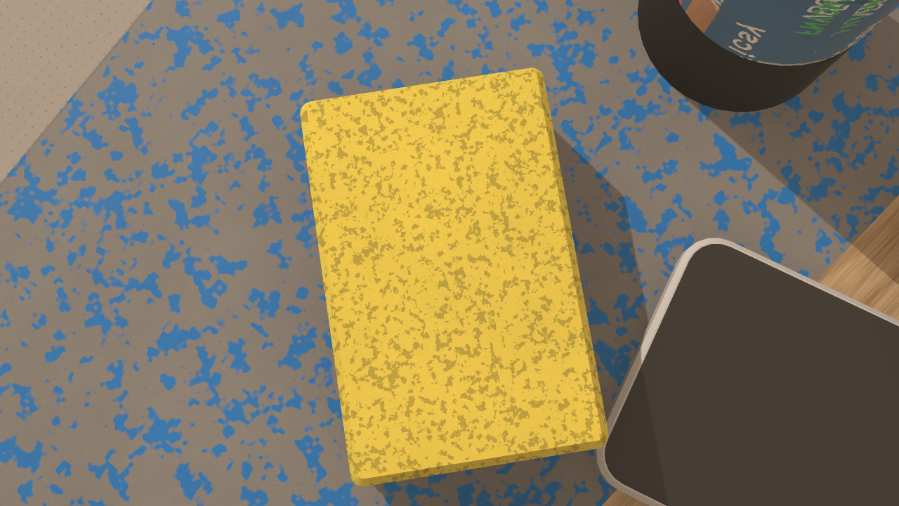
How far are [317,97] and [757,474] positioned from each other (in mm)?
165

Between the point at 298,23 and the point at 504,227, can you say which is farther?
the point at 298,23

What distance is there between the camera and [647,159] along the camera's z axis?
289mm

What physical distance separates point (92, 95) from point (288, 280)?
82mm

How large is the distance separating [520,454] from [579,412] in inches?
0.71

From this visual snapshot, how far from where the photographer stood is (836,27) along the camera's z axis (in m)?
0.227

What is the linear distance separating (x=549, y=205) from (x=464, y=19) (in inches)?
2.98

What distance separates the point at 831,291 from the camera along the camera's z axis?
10.83 inches

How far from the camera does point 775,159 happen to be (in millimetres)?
289

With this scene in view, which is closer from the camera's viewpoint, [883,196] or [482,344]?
[482,344]

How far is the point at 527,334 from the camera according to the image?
9.74 inches

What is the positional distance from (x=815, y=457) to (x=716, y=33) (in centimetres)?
11.7

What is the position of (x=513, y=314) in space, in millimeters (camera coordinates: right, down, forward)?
(16, 16, 248)

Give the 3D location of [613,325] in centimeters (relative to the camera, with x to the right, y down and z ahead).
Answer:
(4.7, 2.1, 28.1)

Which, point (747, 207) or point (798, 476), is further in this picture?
point (747, 207)

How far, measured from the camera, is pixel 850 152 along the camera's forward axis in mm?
289

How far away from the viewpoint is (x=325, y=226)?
0.826 feet

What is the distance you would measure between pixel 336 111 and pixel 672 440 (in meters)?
0.127

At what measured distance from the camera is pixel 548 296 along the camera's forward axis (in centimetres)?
24.9

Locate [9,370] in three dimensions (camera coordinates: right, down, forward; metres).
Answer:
(-0.125, 0.034, 0.279)

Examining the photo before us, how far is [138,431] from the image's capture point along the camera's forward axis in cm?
27.7
